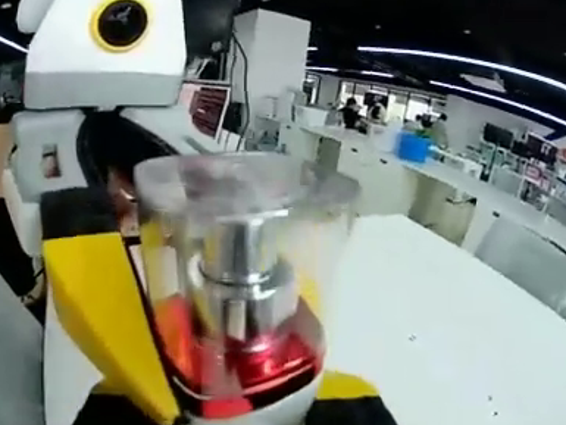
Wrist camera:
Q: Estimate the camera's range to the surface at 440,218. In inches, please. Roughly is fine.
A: Around 132 in.
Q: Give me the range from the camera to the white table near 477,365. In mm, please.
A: 443 mm from the camera.
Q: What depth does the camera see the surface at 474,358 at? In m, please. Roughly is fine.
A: It's about 0.46 m away.
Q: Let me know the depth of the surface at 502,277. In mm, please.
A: Around 800 mm.
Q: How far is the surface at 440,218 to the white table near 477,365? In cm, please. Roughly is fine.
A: It's about 330 cm.
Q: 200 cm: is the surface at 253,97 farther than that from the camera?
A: yes
